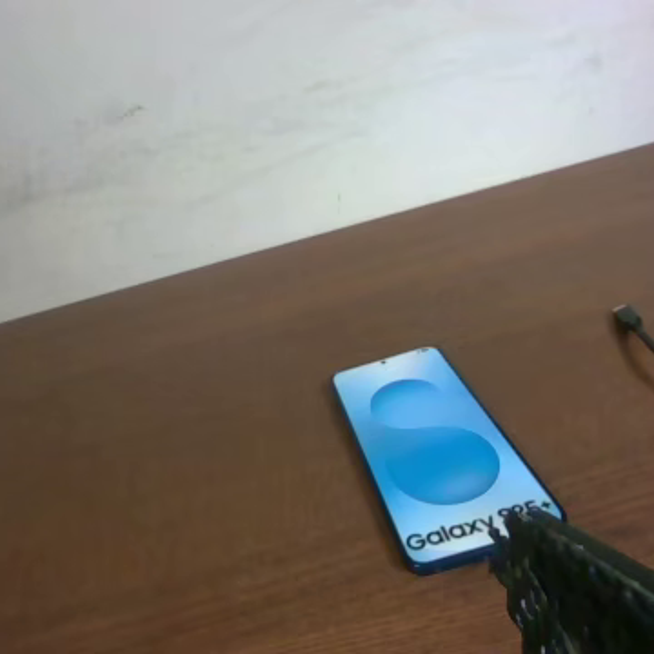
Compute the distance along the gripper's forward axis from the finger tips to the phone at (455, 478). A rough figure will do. about 0.17 m
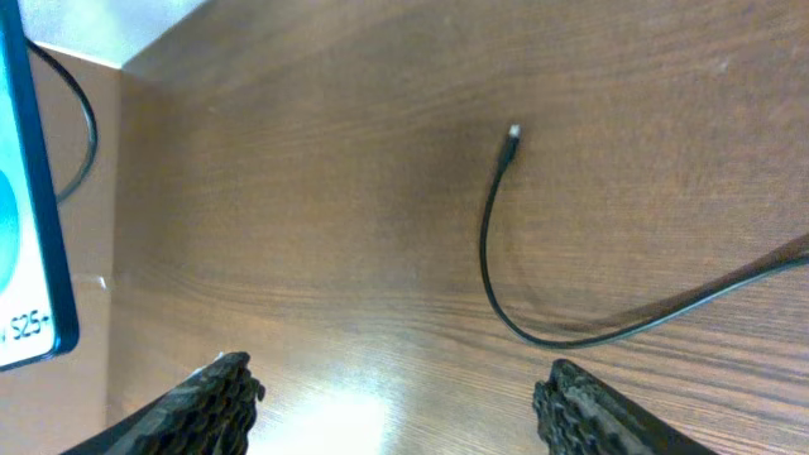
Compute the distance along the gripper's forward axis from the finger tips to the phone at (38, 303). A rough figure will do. about 0.05 m
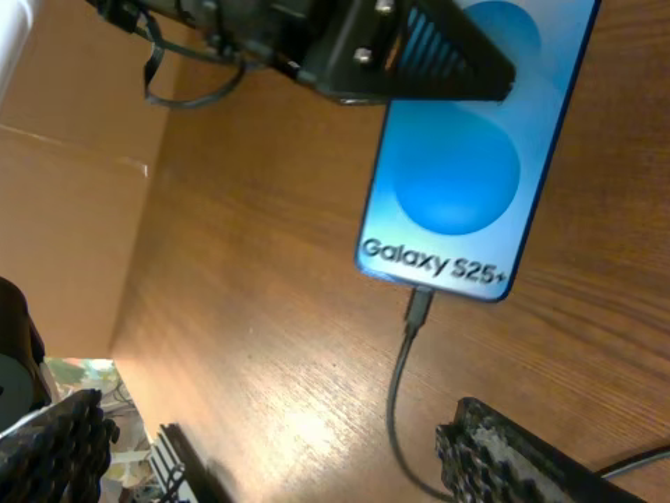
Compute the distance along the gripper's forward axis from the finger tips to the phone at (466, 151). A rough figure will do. about 0.13 m
